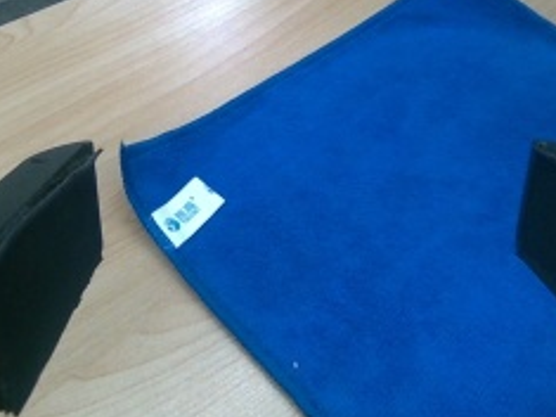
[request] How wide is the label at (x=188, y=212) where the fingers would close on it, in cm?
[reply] 1.9 cm or so.
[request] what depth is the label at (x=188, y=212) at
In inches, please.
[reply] About 9.9 in.
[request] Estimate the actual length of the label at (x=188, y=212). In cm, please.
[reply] It comes to about 3.2 cm.
